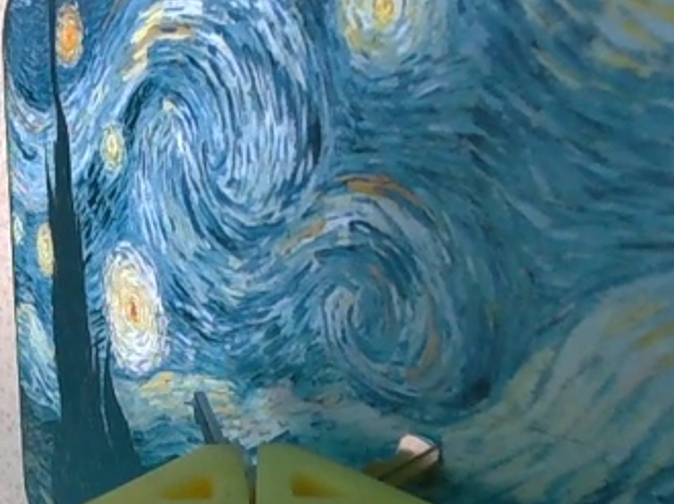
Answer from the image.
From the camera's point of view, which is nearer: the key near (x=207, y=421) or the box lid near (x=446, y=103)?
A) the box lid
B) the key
A

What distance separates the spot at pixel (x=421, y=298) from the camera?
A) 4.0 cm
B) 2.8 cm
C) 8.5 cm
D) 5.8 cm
C

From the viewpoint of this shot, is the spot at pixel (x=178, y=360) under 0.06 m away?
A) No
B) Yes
A

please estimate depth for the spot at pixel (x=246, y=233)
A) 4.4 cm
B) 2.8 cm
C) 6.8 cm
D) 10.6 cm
D

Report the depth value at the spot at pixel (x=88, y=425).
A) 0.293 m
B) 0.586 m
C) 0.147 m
C

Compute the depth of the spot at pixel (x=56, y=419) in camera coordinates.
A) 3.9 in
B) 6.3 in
B

